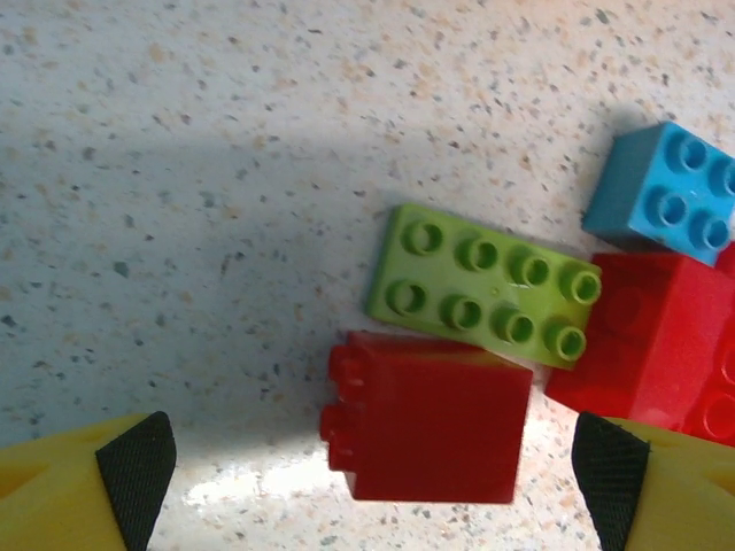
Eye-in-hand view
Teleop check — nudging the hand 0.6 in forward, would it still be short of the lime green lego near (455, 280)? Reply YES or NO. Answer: YES
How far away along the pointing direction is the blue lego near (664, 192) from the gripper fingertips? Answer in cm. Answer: Approximately 5.0 cm
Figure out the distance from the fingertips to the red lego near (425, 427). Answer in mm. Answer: Approximately 11 mm
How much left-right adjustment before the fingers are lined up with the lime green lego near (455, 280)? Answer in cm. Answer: Right: 2.1 cm
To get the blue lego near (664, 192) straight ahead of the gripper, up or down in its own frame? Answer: Up
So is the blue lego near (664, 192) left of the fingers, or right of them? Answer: Right
